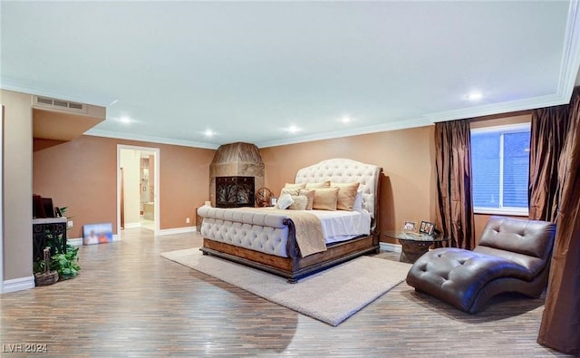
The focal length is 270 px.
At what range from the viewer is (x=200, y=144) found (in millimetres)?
7484

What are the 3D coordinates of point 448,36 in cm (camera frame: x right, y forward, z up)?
(125, 216, 113)

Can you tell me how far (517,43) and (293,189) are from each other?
3.73 metres

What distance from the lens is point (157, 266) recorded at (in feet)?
13.6

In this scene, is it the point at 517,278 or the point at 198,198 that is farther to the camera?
the point at 198,198

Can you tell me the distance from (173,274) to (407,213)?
4.00m

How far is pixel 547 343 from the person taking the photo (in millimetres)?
2062

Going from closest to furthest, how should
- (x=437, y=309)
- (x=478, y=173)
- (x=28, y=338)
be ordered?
(x=28, y=338)
(x=437, y=309)
(x=478, y=173)

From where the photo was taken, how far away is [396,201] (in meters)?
5.11

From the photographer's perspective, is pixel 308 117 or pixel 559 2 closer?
pixel 559 2

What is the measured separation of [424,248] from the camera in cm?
432

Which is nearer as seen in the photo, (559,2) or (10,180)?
(559,2)

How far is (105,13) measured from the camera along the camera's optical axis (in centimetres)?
185

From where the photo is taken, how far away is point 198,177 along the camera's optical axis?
7.55 meters

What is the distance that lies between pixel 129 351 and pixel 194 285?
132 cm

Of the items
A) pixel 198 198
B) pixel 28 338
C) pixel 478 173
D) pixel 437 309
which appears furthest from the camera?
pixel 198 198

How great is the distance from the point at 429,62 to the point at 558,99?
229cm

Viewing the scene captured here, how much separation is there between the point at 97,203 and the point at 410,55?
6477 mm

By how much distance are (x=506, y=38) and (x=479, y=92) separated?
147cm

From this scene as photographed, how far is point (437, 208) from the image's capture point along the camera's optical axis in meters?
4.50

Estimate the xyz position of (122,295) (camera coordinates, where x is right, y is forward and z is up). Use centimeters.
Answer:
(-188, 306, -130)

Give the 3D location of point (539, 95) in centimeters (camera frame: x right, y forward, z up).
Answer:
(327, 357, 109)

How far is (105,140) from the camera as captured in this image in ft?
19.8
